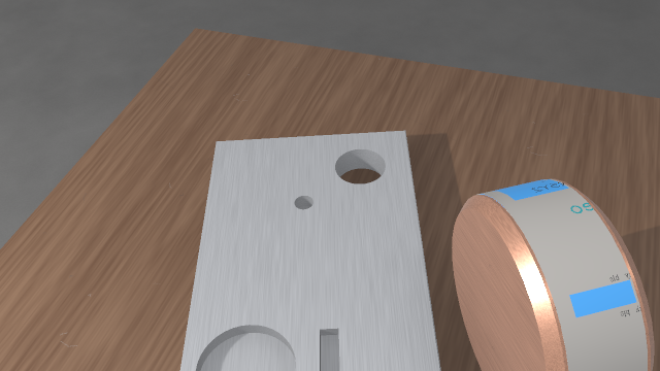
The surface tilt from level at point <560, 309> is 35°.
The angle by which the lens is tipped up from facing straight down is 45°.
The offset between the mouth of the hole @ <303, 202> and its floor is 0.8 cm.
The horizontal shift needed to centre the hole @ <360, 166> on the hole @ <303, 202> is 3.6 cm.
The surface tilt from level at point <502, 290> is 90°.
